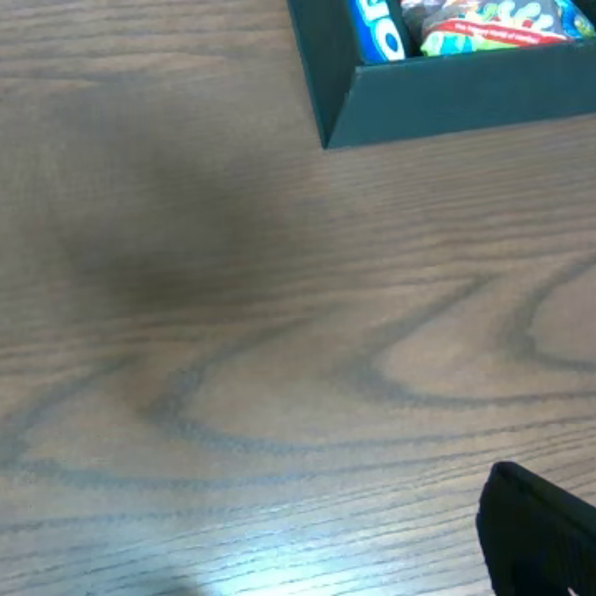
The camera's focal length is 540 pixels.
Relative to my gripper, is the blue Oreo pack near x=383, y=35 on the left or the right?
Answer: Right
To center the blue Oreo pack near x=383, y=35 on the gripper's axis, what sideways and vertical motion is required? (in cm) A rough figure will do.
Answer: Right: 9 cm and up: 7 cm
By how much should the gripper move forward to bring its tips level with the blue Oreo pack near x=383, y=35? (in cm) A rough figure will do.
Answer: 27 cm
